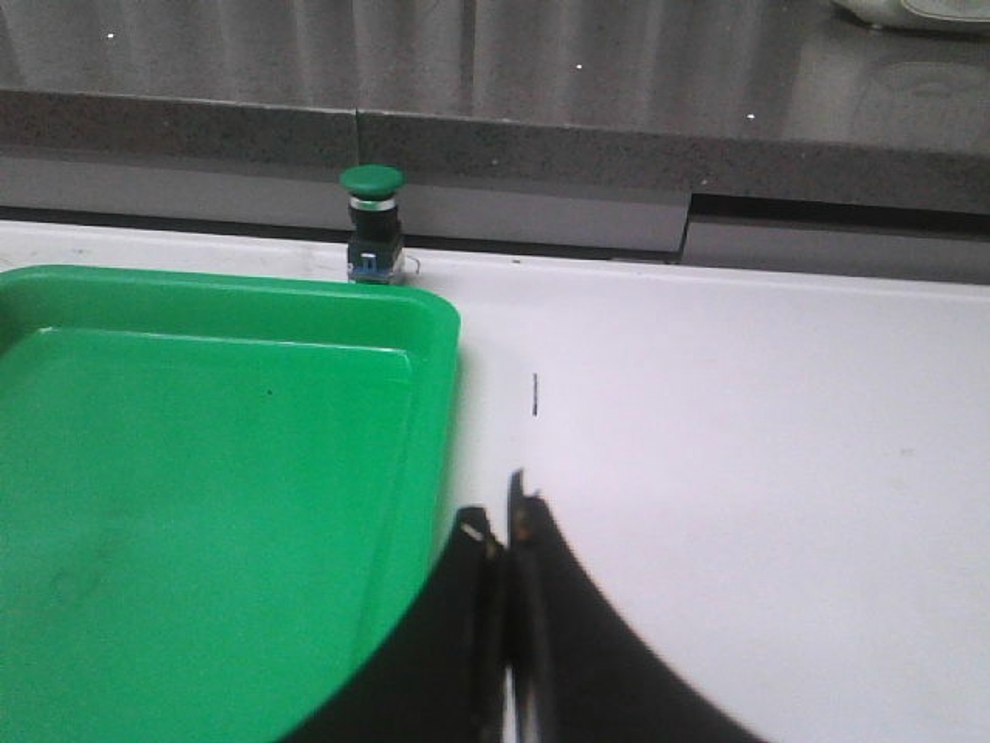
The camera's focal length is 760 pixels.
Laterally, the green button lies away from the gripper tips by 8cm to the left.
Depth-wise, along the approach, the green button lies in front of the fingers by 35cm.
